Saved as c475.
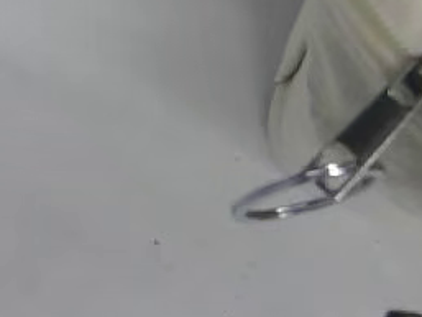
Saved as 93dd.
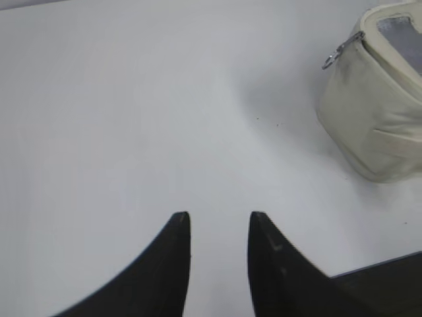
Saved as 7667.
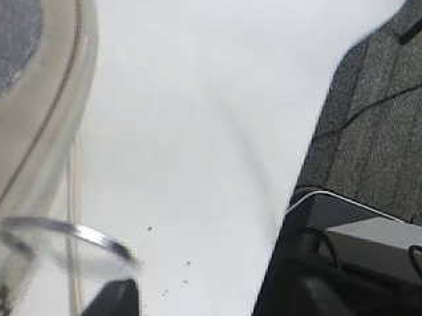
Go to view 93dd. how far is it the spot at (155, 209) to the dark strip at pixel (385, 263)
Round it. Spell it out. Twenty-six centimetres
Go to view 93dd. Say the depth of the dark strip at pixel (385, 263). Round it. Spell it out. Thirty-five centimetres
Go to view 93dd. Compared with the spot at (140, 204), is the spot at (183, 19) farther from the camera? Yes
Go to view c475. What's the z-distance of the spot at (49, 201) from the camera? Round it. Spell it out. Twenty-seven centimetres
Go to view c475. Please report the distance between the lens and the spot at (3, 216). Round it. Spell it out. Twenty-seven centimetres
